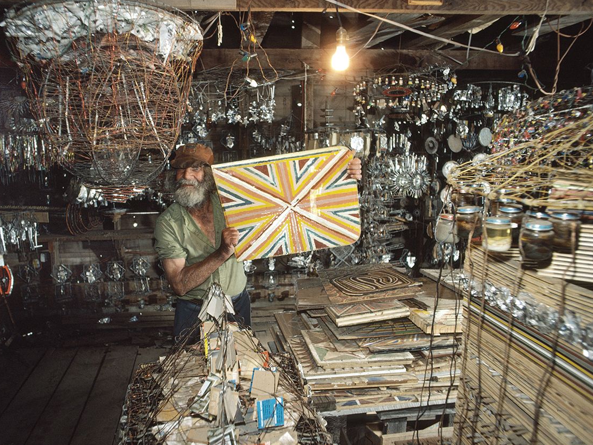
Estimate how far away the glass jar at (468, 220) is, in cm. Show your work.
Edges: (466, 205), (466, 238)
Real span: about 14.2 cm
Apparent span = 238 - 205 = 33 px
Focal length: about 360 px
Distance from the camera = focal length * real span / apparent span = 360 * 14.2 / 33 = 154.9 cm
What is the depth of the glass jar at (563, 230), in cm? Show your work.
Edges: (565, 211), (565, 253)
Real span: about 12.9 cm
Apparent span = 253 - 211 = 42 px
Distance from the camera = focal length * real span / apparent span = 360 * 12.9 / 42 = 110.6 cm
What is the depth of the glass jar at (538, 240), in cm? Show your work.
Edges: (536, 218), (536, 262)
Real span: about 14.0 cm
Apparent span = 262 - 218 = 44 px
Distance from the camera = focal length * real span / apparent span = 360 * 14.0 / 44 = 114.5 cm
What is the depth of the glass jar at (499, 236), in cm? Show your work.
Edges: (497, 215), (497, 252)
Real span: about 13.3 cm
Apparent span = 252 - 215 = 37 px
Distance from the camera = focal length * real span / apparent span = 360 * 13.3 / 37 = 129.4 cm
